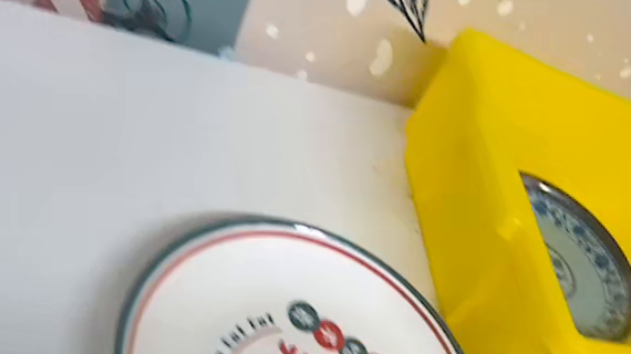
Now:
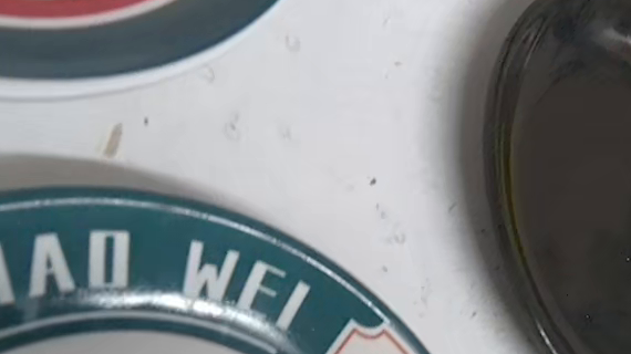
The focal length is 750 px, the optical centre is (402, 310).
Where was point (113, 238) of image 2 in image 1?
out of view
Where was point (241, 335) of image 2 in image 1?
out of view
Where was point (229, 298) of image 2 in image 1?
out of view
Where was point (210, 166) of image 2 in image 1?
out of view
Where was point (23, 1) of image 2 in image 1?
out of view
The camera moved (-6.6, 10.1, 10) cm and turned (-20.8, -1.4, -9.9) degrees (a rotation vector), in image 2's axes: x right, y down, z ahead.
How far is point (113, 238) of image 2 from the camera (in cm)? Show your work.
Match in image 1: out of view, so can't triangulate
Estimated depth ≈ 14.6 cm
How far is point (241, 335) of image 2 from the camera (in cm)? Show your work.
Match in image 1: out of view, so can't triangulate
Estimated depth ≈ 16.4 cm
